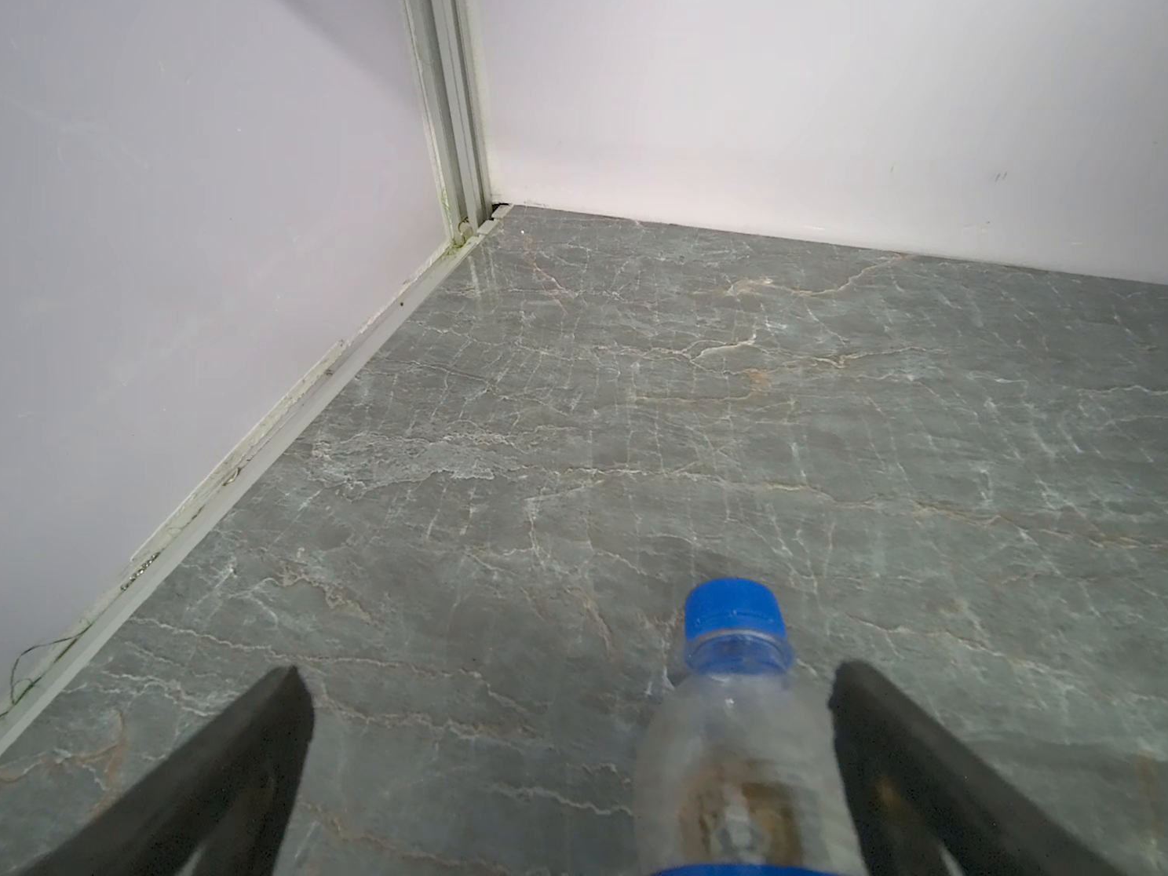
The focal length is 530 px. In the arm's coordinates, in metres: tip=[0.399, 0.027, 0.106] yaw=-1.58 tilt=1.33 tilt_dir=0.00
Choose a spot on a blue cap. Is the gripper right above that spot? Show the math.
Blue cap: pixel (729, 603)
Spot straight below the gripper: (570, 846)
Offset right in the image ≈ 0.052 m
Offset up in the image ≈ 0.046 m
Image right, in the arm's axes = (cos(yaw), sin(yaw)) = (cos(-1.58), sin(-1.58)) = (-0.009, -1.000)
Image up, in the arm's axes = (-sin(yaw), cos(yaw)) = (1.000, -0.009)
Move = offset right * image right + offset up * image up = 0.052 * (-0.009, -1.000) + 0.046 * (1.000, -0.009) = (0.046, -0.052) m
New position = tip + move = (0.399, 0.027) + (0.046, -0.052) = (0.445, -0.025) m
Distance to move = sqrt(0.046^2 + (-0.052)^2) = 0.069 m
Lined up (within 0.02 m)? 0.069 >= 0.02, so no
